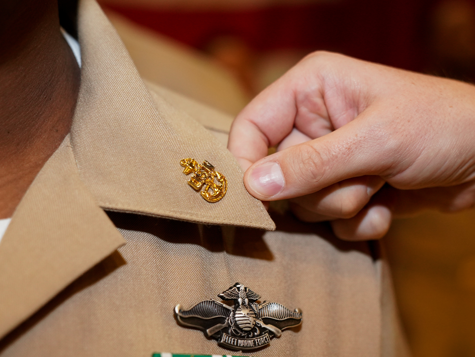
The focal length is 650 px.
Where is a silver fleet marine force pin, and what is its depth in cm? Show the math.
Position in the image: (239, 318)
Opposite edges: (176, 316), (301, 322)
Span in the image = √((301 - 176)² + (322 - 316)²) = 125 px
Physical span ≈ 5.3 cm
Depth = focal length × physical span / span in the image = 650 × 5.3 / 125 = 27.6 cm
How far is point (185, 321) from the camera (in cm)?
26.4
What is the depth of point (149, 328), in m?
0.260
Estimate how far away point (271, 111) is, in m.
0.311
